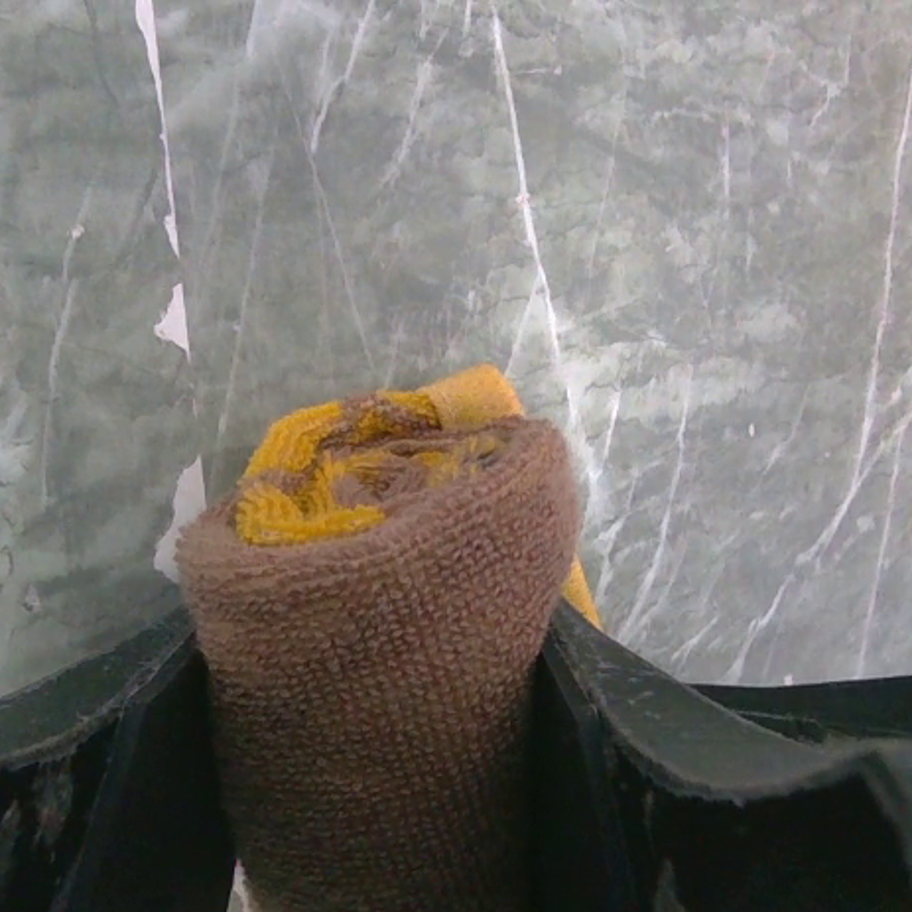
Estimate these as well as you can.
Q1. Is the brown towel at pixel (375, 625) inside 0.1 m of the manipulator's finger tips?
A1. Yes.

